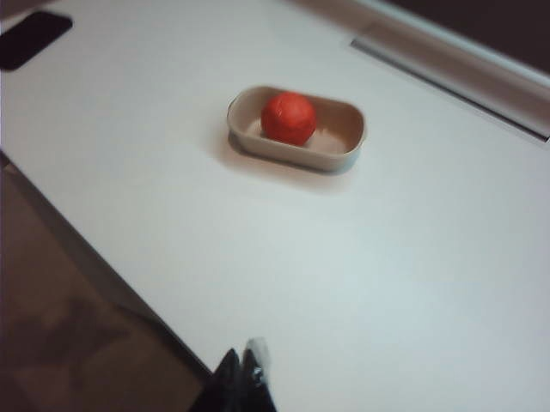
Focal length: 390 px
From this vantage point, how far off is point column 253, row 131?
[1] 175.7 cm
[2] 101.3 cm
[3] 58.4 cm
[3] 58.4 cm
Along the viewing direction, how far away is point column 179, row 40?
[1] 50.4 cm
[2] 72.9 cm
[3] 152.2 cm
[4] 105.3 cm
[2] 72.9 cm
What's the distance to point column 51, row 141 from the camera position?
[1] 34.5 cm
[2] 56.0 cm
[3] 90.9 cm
[2] 56.0 cm
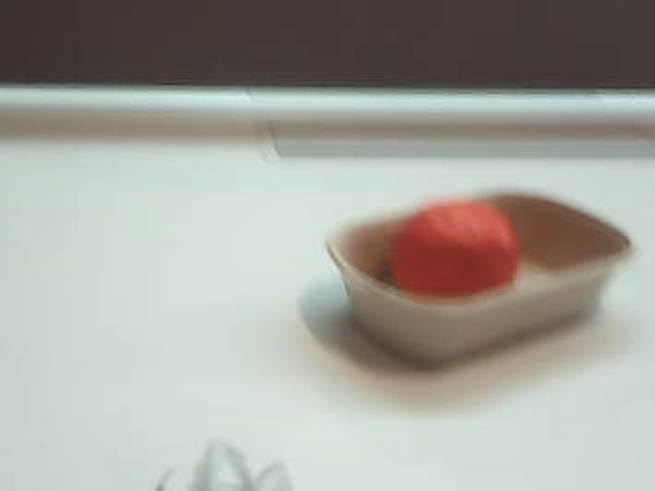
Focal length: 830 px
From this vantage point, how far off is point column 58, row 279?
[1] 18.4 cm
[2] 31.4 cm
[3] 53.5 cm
[3] 53.5 cm
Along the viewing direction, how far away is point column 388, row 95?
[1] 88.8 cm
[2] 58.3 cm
[1] 88.8 cm
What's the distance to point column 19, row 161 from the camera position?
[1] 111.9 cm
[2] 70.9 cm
[2] 70.9 cm
